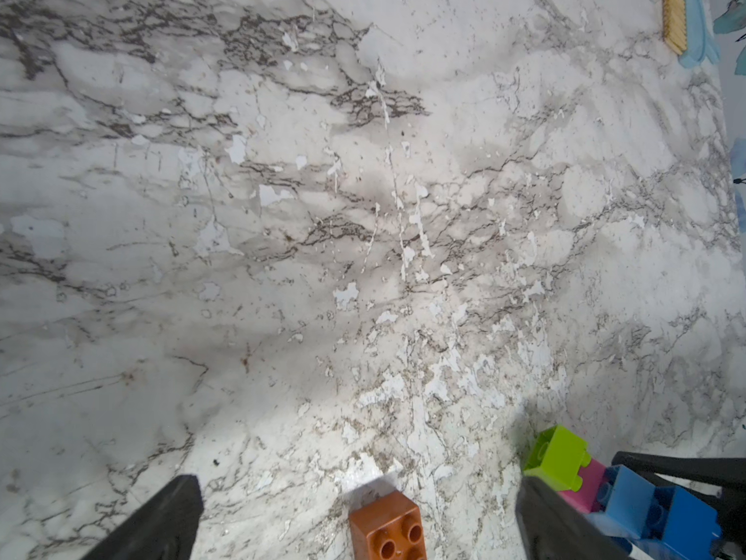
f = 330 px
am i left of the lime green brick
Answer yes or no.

Yes

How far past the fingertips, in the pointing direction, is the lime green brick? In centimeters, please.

7.3

